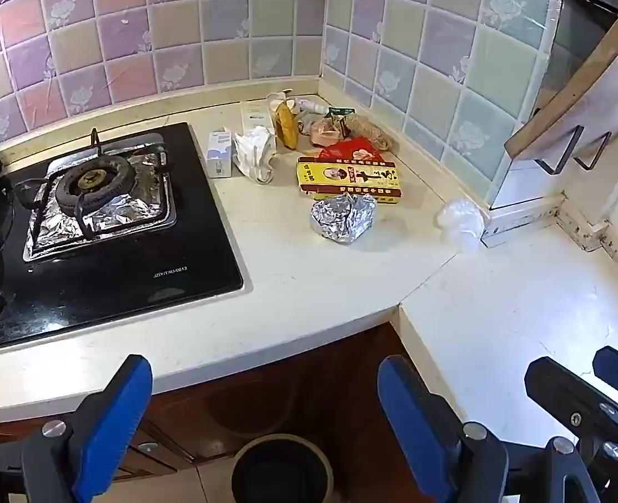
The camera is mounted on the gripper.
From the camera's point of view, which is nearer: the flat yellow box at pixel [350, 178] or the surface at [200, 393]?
Between the flat yellow box at pixel [350, 178] and the surface at [200, 393], the one closer to the camera is the surface at [200, 393].
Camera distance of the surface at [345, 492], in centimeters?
Seen from the camera, the surface at [345, 492] lies at a depth of 71.6cm.
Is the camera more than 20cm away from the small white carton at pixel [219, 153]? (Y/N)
Y.
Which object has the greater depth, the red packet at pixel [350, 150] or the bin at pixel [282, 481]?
Of the red packet at pixel [350, 150] and the bin at pixel [282, 481], the one sitting further away is the bin.
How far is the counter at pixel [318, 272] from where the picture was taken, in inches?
From where the picture was taken, the counter at pixel [318, 272] is about 15.0in away.
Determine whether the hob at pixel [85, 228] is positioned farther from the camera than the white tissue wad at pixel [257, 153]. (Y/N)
N.
